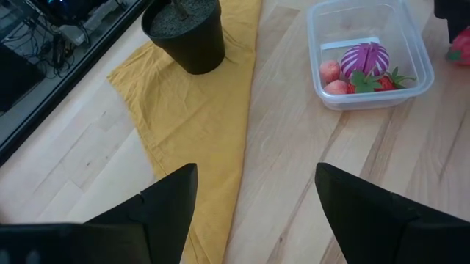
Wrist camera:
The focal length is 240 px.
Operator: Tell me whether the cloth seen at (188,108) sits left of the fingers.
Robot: yes
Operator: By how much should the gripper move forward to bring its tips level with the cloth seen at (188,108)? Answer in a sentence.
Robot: The forward offset of the cloth seen at (188,108) from the gripper's fingertips along the gripper's axis is 269 millimetres.
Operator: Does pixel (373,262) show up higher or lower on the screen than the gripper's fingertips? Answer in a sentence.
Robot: In the photo, pixel (373,262) appears lower than the gripper's fingertips.
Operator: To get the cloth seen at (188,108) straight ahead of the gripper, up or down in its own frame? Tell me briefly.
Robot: Shift down.
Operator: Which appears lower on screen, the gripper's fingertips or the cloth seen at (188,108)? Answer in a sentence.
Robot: In the 2D image, the gripper's fingertips appear lower than the cloth seen at (188,108).
